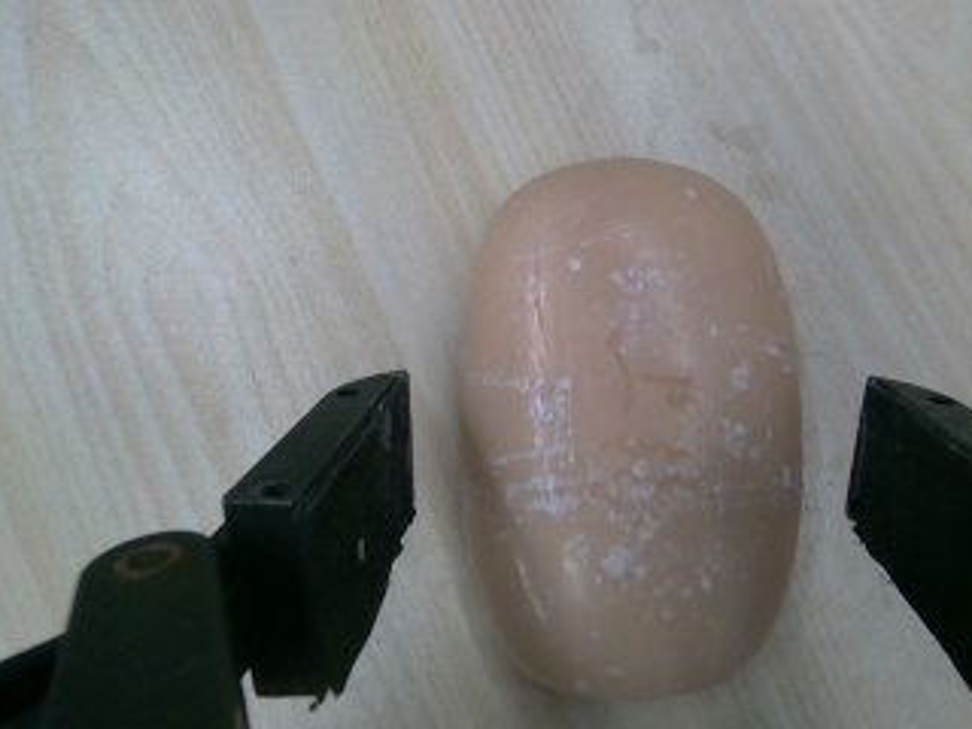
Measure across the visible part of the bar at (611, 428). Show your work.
Physical size ≈ 5.4 cm
Opposite edges: (463, 428), (800, 428)
Size in the image = 800 − 463 = 337 px
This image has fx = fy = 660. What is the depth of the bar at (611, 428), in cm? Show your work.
Depth = focal length × physical size / size in the image = 660 × 5.4 / 337 = 10.6 cm
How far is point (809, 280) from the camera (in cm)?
13.3
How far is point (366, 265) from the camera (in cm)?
12.7
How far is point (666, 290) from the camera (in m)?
0.102
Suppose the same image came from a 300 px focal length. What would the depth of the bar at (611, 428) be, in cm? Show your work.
Depth = focal length × physical size / size in the image = 300 × 5.4 / 337 = 4.8 cm
